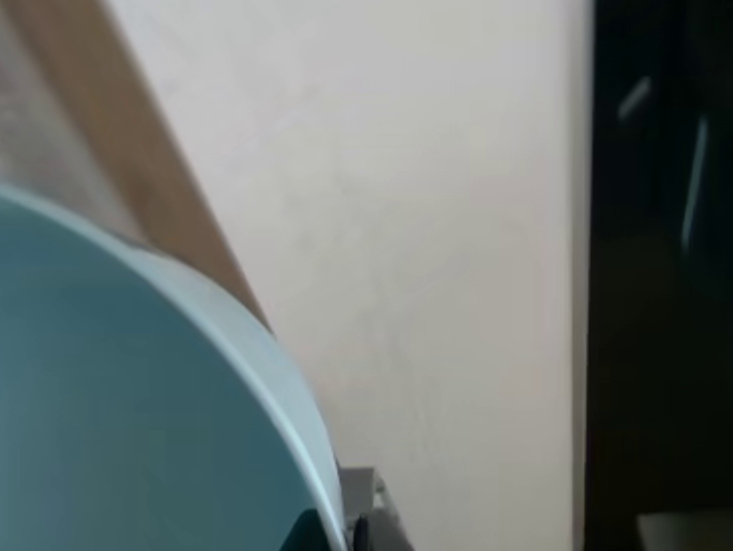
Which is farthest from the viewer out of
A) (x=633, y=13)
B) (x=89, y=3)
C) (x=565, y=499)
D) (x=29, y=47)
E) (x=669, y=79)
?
(x=565, y=499)

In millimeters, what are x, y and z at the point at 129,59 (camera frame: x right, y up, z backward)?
(-194, 176, -535)

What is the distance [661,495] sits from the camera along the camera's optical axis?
3.582 feet

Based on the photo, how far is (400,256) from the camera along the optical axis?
0.687m

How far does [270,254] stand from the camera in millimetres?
686

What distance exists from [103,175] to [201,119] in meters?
0.134

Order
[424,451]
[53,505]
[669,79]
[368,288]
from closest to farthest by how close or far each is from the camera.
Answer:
[53,505], [669,79], [368,288], [424,451]

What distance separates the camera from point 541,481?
1022 mm

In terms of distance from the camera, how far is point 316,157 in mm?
604

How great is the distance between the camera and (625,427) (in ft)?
3.084

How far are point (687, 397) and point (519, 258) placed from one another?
400 millimetres

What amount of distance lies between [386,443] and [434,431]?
2.93 inches

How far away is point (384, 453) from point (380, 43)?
0.616 metres

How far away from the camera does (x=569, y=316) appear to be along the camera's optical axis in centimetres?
76.0

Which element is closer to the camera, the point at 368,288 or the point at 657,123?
the point at 657,123

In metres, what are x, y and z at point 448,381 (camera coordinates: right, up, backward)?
(0.105, -0.136, -0.833)

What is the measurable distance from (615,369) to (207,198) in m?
0.557

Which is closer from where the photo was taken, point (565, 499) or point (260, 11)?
point (260, 11)

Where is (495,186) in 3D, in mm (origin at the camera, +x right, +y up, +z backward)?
(121, 84, -630)

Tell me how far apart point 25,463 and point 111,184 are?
40.0 cm

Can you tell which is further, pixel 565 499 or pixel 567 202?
pixel 565 499

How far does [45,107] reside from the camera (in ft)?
1.359

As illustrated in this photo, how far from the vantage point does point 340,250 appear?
2.231ft
